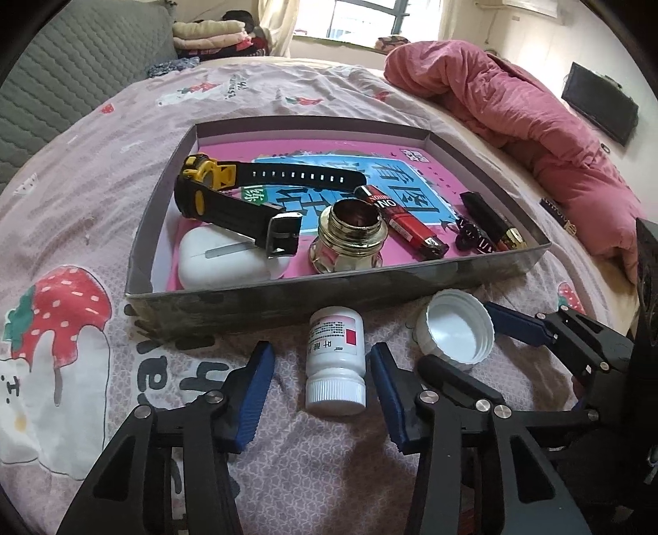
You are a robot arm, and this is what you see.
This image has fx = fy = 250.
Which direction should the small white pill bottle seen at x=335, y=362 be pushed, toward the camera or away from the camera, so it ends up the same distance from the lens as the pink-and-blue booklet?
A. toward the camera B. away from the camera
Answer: B. away from the camera
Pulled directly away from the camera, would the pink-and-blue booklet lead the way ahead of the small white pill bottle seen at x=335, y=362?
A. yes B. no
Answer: A. yes
